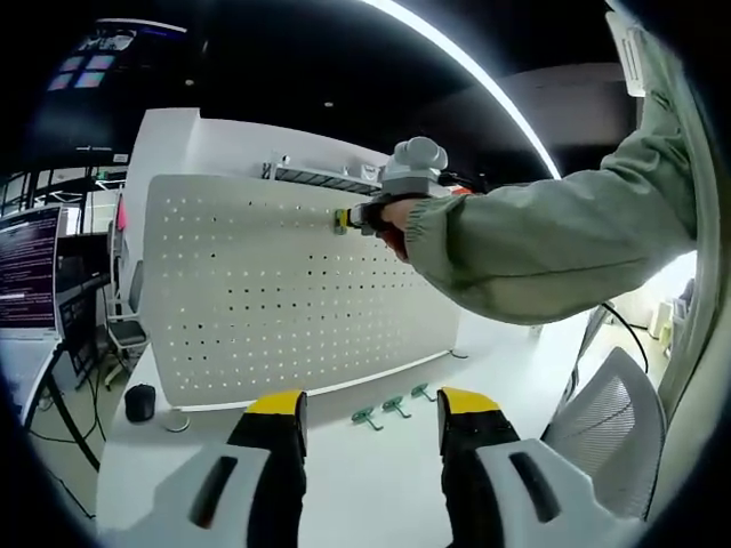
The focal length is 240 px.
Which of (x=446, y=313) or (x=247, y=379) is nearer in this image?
(x=247, y=379)

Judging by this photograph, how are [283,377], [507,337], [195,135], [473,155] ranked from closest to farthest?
1. [283,377]
2. [507,337]
3. [195,135]
4. [473,155]

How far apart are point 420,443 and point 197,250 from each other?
0.427m

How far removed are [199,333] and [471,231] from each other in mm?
369

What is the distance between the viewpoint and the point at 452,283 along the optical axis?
19.8cm

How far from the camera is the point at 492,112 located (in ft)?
7.068

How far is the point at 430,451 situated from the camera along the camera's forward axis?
0.906ft

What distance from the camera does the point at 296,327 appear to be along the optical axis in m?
0.379

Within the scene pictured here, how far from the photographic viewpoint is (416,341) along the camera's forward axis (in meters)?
0.557

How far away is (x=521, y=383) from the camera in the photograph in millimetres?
448

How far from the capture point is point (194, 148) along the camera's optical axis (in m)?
1.861

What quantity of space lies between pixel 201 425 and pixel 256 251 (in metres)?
0.293

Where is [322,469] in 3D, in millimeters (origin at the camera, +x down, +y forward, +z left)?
(245, 235, 60)

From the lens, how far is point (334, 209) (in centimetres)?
38.8

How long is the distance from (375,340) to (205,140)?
2.938 meters

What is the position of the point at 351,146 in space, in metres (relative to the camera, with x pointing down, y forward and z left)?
(-1.866, 3.046, 0.261)

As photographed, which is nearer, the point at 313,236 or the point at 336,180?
the point at 313,236

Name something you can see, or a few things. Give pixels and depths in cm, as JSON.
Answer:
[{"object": "worktop", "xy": [366, 480], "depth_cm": 22.3}]
